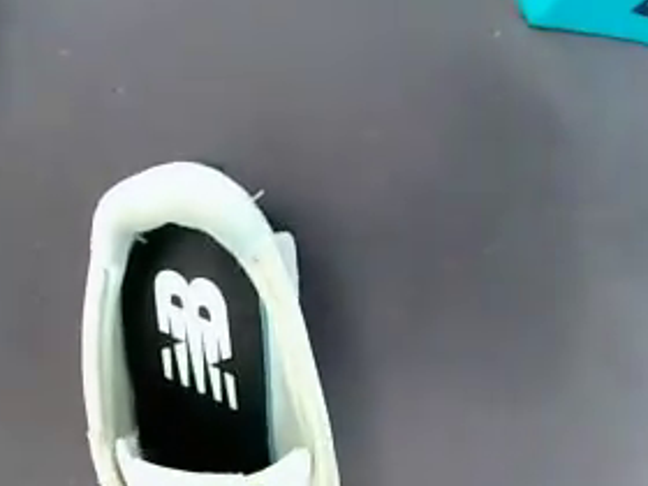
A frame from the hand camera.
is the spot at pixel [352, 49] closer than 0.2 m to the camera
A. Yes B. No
B. No

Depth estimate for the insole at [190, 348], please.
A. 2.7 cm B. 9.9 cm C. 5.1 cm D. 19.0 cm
D. 19.0 cm

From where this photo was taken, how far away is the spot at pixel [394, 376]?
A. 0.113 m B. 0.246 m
B. 0.246 m

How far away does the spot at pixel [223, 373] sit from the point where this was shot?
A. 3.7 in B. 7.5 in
B. 7.5 in

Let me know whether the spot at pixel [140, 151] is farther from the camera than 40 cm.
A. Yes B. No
B. No

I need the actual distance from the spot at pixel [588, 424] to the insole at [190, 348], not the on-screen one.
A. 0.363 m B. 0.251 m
B. 0.251 m

